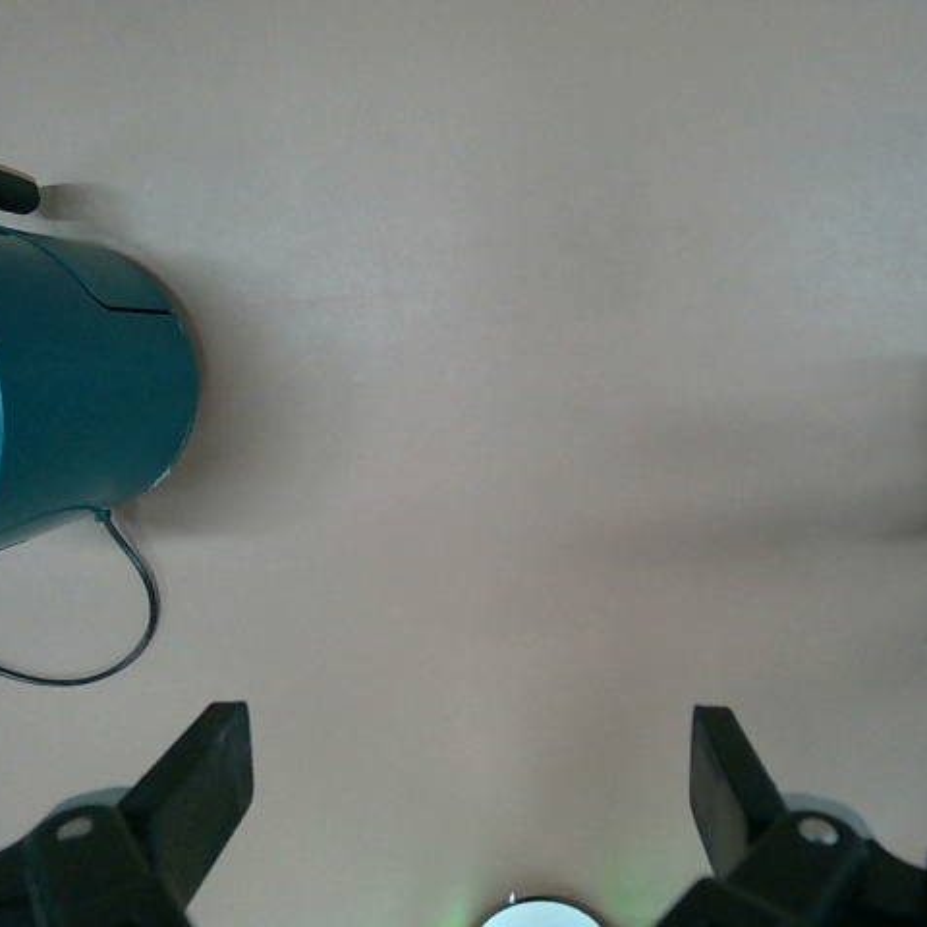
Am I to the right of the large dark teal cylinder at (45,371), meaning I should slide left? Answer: yes
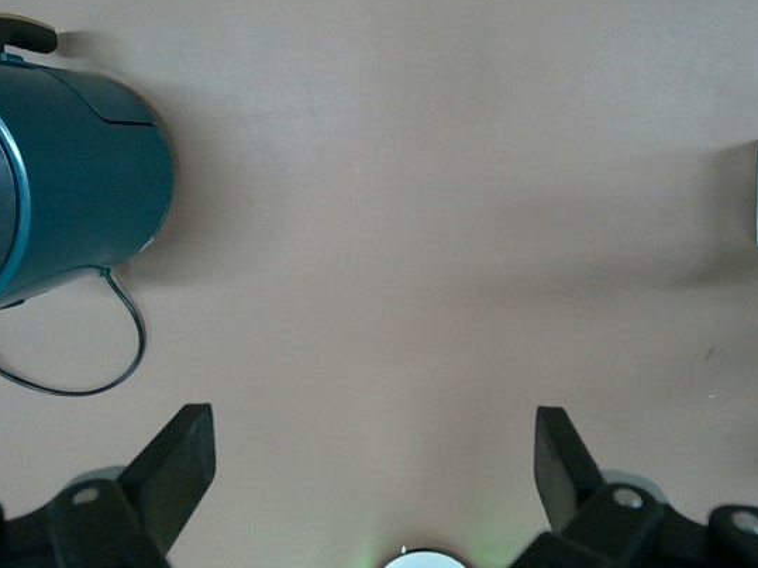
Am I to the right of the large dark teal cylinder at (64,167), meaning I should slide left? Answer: yes
